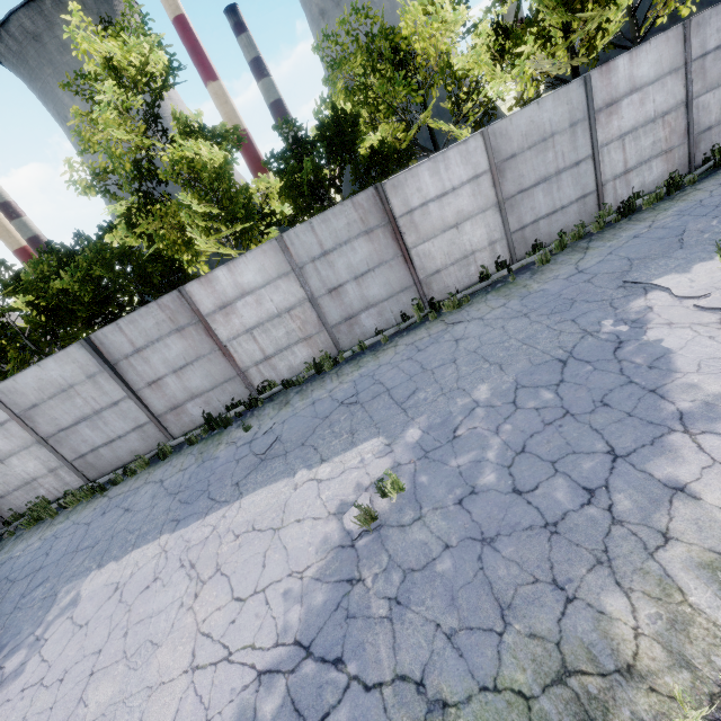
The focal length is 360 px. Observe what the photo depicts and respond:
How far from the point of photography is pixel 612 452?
4570 mm

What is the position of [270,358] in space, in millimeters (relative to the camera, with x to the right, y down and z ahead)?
(-2632, -50, 10594)

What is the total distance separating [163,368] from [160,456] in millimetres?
2456

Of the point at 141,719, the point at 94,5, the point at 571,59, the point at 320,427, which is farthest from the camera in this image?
the point at 94,5

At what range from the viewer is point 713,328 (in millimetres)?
5500

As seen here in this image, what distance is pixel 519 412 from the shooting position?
228 inches

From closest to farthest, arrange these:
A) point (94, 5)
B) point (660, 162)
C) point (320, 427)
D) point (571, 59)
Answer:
point (320, 427)
point (660, 162)
point (571, 59)
point (94, 5)

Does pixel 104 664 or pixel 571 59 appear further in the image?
pixel 571 59

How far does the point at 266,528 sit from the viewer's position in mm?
6145

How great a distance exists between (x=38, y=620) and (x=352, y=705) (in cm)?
693

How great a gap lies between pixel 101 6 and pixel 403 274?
81.4 m

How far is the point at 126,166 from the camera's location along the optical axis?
34.0ft

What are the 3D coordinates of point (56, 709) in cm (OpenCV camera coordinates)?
(-423, 485, 502)

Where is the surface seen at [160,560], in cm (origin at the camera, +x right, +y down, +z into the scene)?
(-370, 370, 667)

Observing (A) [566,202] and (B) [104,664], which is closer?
(B) [104,664]

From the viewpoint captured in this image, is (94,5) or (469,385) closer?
(469,385)

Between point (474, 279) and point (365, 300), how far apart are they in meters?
3.34

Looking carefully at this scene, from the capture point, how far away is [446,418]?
6.46 meters

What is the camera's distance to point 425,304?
35.1 ft

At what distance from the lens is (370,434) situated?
7.05m

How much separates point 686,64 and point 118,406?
17897 mm

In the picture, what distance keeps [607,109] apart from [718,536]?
1081 cm

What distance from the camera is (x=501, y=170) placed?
956 cm
